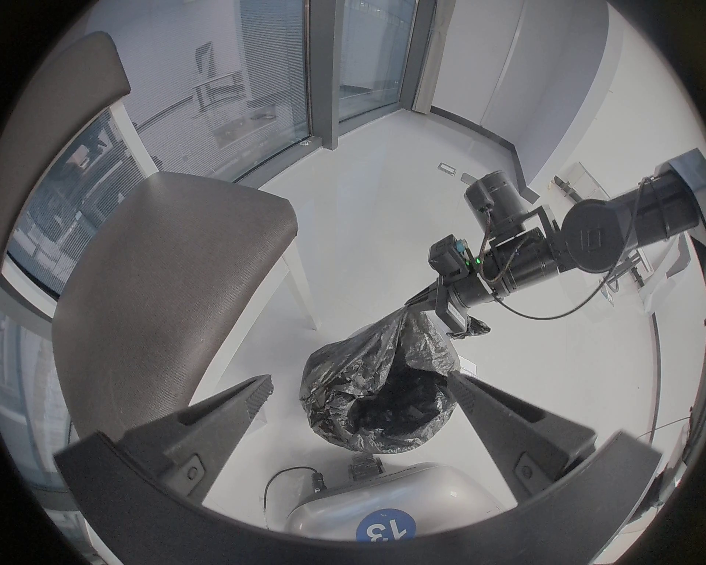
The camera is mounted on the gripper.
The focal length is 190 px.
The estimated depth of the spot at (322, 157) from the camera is 98.1 centimetres.
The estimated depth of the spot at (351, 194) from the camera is 83.9 centimetres.
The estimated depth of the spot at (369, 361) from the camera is 28.2 centimetres.
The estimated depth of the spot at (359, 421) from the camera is 28.1 centimetres.
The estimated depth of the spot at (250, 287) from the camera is 14.5 centimetres.
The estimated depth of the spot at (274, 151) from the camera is 86.2 centimetres.
